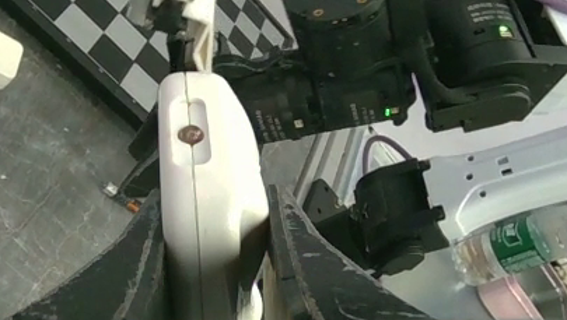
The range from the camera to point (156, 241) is 0.106 metres.
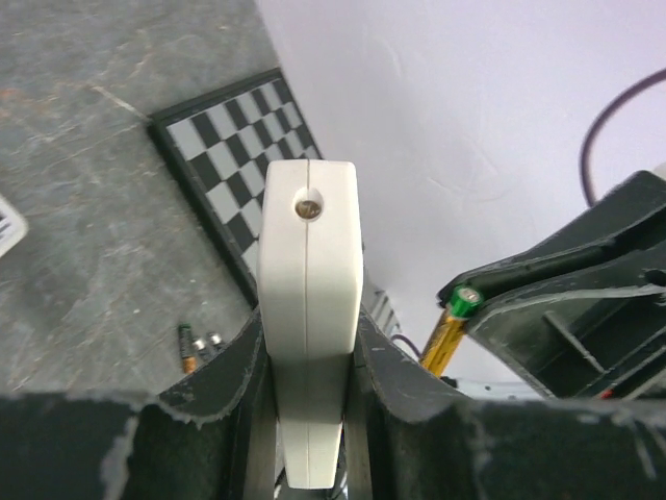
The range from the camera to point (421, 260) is 0.799 metres.
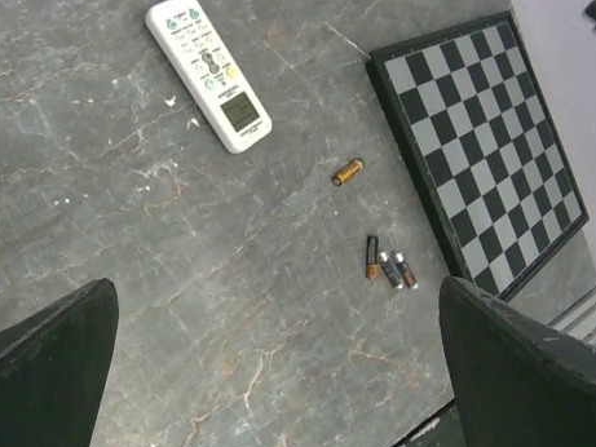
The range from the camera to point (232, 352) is 0.438 metres.
